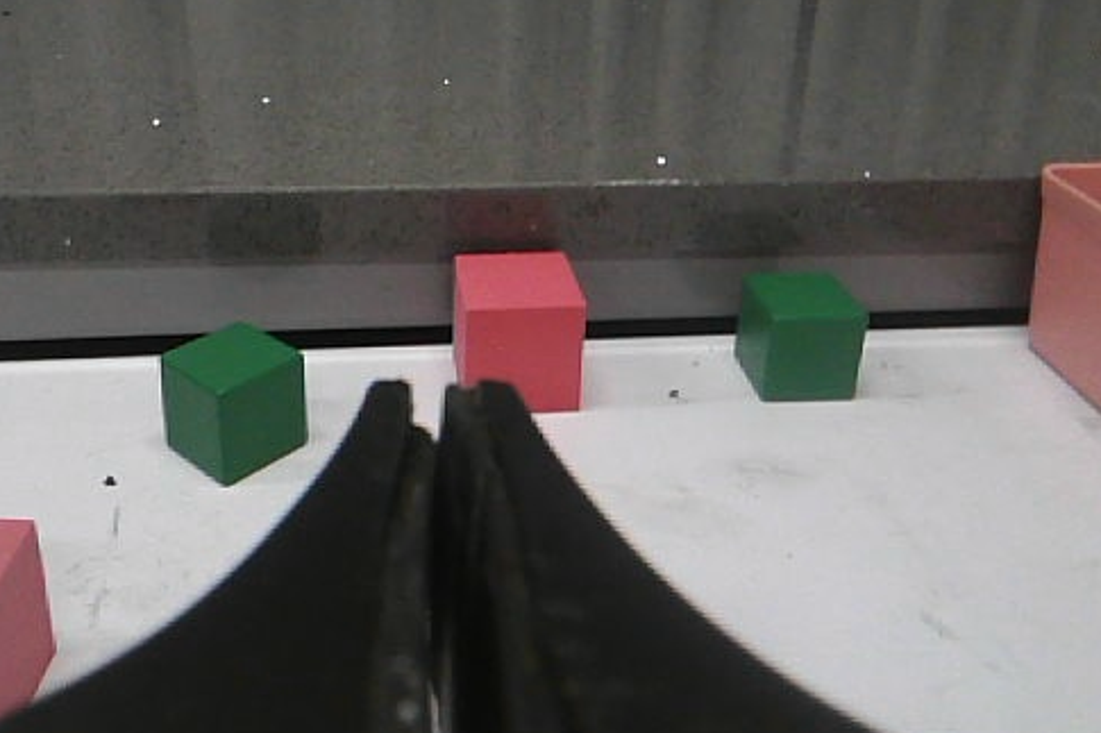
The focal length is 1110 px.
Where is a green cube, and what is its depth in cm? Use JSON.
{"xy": [232, 384], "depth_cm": 48.6}
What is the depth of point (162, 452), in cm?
52.1
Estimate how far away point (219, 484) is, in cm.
49.8
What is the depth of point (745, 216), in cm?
59.9
